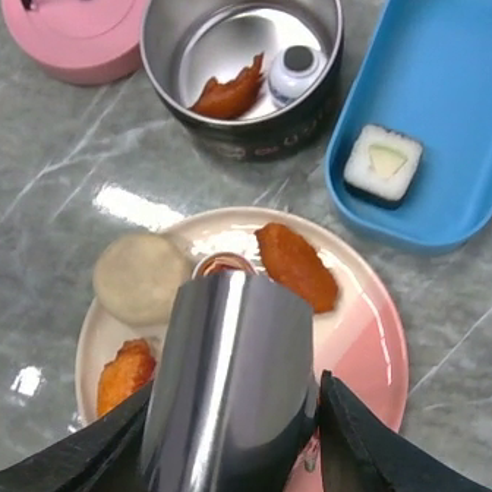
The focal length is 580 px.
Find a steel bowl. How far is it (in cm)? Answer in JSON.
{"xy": [243, 59], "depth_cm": 38.6}
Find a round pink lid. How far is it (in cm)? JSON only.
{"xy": [73, 15], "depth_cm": 39.4}
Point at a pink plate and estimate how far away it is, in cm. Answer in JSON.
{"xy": [374, 368], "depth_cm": 35.4}
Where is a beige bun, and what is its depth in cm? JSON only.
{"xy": [141, 278], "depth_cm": 34.0}
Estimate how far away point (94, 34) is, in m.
0.39
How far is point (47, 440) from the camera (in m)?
0.38
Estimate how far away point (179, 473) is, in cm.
10.2
